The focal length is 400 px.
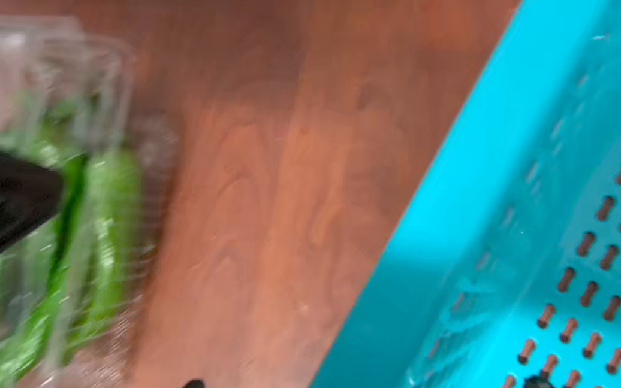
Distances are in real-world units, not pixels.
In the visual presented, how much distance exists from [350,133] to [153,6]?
0.435ft

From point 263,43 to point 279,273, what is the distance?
4.17 inches

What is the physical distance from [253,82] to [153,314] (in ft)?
0.380

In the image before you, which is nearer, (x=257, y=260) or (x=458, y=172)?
(x=458, y=172)

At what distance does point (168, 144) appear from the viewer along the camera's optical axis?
0.220 m

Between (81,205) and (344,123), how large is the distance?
117mm

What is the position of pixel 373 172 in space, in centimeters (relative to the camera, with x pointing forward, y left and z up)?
(17.9, -2.9, 0.9)

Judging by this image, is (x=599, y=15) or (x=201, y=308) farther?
(x=201, y=308)

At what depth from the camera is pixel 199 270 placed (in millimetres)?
206

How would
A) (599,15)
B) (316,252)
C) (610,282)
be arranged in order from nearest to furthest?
(599,15) < (610,282) < (316,252)

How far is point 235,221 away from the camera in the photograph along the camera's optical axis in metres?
0.202

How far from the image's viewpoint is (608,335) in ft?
0.415

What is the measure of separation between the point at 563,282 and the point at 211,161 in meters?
0.164

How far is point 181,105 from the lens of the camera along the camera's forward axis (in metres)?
0.220

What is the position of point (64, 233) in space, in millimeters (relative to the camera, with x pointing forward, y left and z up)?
(190, 101, -15)

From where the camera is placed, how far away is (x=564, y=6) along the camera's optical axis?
65 millimetres

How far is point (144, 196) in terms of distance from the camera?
220 mm

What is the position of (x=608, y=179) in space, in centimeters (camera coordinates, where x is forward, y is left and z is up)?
(13.0, -10.7, 0.5)

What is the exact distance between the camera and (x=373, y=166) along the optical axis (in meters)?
0.180

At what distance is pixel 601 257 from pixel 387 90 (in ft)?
0.352

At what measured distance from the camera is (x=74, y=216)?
191 millimetres

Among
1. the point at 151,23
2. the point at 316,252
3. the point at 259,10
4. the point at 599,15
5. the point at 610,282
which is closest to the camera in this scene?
the point at 599,15

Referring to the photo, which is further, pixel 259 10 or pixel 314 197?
pixel 259 10
